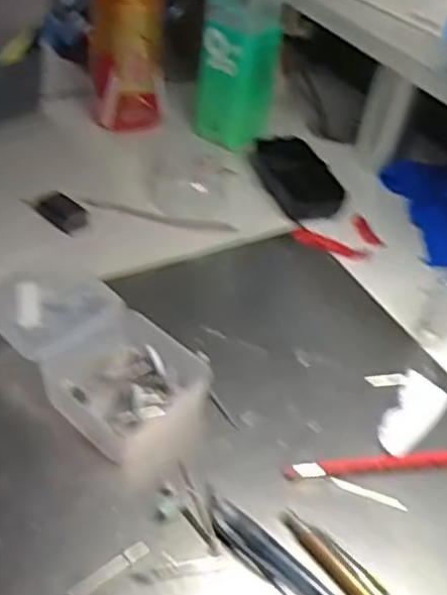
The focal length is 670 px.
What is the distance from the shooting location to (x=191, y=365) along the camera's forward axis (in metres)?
0.402

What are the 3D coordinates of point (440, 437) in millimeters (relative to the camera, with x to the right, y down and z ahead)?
(129, 83, 405)

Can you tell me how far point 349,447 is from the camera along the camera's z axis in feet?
1.276

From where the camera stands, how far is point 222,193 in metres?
0.586

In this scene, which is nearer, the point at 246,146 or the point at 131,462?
the point at 131,462

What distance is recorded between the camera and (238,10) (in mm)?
596

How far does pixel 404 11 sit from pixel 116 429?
410 mm

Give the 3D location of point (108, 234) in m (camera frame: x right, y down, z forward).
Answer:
(-0.090, -0.049, 0.519)

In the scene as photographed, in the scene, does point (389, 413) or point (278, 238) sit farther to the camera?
point (278, 238)

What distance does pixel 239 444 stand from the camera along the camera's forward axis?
0.384 meters

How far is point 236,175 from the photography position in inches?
23.72

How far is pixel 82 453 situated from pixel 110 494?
0.100 feet

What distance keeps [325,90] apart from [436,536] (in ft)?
1.925

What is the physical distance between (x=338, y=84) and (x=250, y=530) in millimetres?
632

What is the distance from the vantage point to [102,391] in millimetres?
398

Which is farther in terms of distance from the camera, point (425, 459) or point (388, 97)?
point (388, 97)

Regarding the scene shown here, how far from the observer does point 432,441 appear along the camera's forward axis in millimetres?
402

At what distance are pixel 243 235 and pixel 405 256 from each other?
0.131 metres

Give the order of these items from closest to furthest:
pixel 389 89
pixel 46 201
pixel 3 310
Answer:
pixel 3 310 → pixel 46 201 → pixel 389 89

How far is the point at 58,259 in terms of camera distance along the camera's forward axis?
49.3 cm

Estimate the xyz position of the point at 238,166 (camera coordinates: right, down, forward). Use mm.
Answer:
(14, -120, 609)

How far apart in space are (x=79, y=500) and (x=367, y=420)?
17.7cm

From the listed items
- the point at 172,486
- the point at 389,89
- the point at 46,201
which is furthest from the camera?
the point at 389,89
